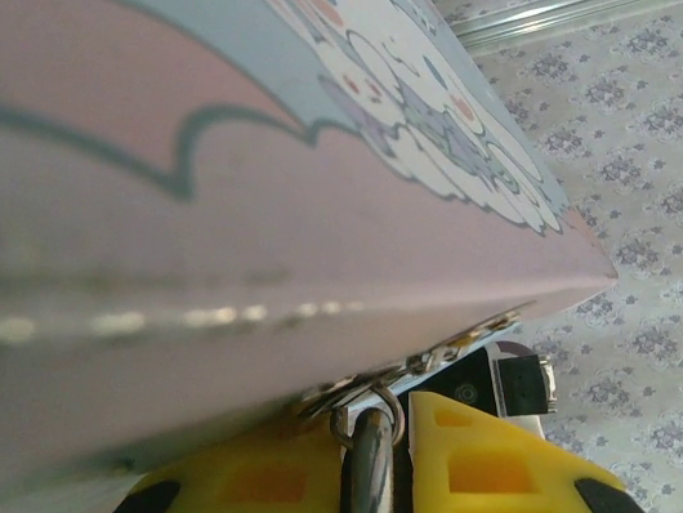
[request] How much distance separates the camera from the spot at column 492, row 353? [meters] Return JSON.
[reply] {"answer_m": 0.202}
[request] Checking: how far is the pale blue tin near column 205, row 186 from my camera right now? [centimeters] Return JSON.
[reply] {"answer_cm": 4.1}
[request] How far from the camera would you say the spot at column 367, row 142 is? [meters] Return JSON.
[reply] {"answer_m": 0.065}
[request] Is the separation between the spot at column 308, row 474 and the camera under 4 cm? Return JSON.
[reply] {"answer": false}
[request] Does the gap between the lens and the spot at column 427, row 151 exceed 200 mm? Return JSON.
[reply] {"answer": false}
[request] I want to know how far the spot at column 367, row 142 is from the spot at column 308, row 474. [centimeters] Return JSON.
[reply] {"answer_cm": 4.4}
